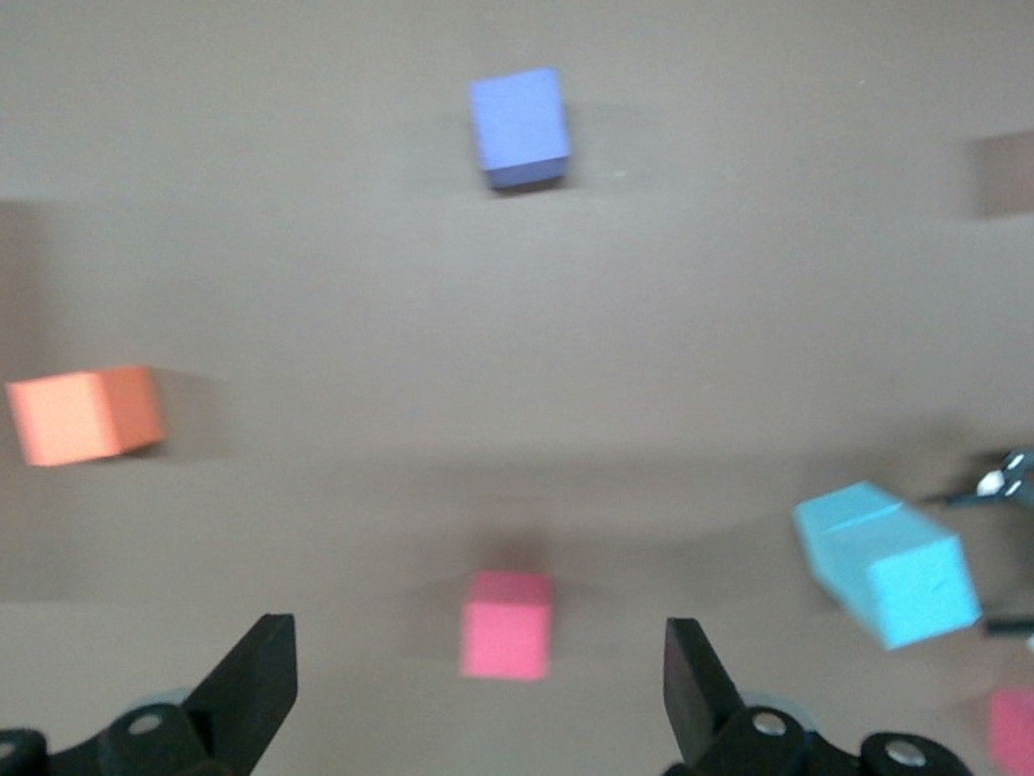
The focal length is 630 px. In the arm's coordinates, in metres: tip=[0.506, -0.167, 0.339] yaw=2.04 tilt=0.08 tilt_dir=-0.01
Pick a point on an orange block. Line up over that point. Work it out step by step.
Orange block: pixel (81, 416)
Where the gripper would land: (524, 406)
Gap right in the image ≈ -0.320 m
Gap up in the image ≈ 0.008 m
Image right, in the arm's axes = (cos(yaw), sin(yaw)) = (cos(2.04), sin(2.04)) = (-0.452, 0.892)
Image up, in the arm's axes = (-sin(yaw), cos(yaw)) = (-0.892, -0.452)
Move = gap right × image right + gap up × image up = -0.320 × (-0.452, 0.892) + 0.008 × (-0.892, -0.452) = (0.138, -0.289) m
Target = tip + move = (0.506, -0.167) + (0.138, -0.289) = (0.644, -0.456) m
Distance to move = √(0.138² + (-0.289)²) = 0.320 m
Lined up already (within 0.02 m)? 0.320 ≥ 0.02, so no
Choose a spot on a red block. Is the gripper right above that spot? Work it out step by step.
Red block: pixel (508, 607)
Where the gripper would land: (524, 406)
Gap right in the image ≈ -0.013 m
Gap up in the image ≈ -0.140 m
Image right, in the arm's axes = (cos(yaw), sin(yaw)) = (cos(2.04), sin(2.04)) = (-0.452, 0.892)
Image up, in the arm's axes = (-sin(yaw), cos(yaw)) = (-0.892, -0.452)
Move = gap right × image right + gap up × image up = -0.013 × (-0.452, 0.892) + (-0.140) × (-0.892, -0.452) = (0.131, 0.052) m
Target = tip + move = (0.506, -0.167) + (0.131, 0.052) = (0.637, -0.115) m
Distance to move = √(0.131² + 0.052²) = 0.141 m
Lined up (within 0.02 m)? 0.141 ≥ 0.02, so no
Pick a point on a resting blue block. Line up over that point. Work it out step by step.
Resting blue block: pixel (892, 566)
Where the gripper would land: (524, 406)
Gap right in the image ≈ 0.237 m
Gap up in the image ≈ -0.088 m
Image right, in the arm's axes = (cos(yaw), sin(yaw)) = (cos(2.04), sin(2.04)) = (-0.452, 0.892)
Image up, in the arm's axes = (-sin(yaw), cos(yaw)) = (-0.892, -0.452)
Move = gap right × image right + gap up × image up = 0.237 × (-0.452, 0.892) + (-0.088) × (-0.892, -0.452) = (-0.029, 0.251) m
Target = tip + move = (0.506, -0.167) + (-0.029, 0.251) = (0.477, 0.084) m
Distance to move = √((-0.029)² + 0.251²) = 0.253 m
Lined up already (within 0.02 m)? 0.253 ≥ 0.02, so no
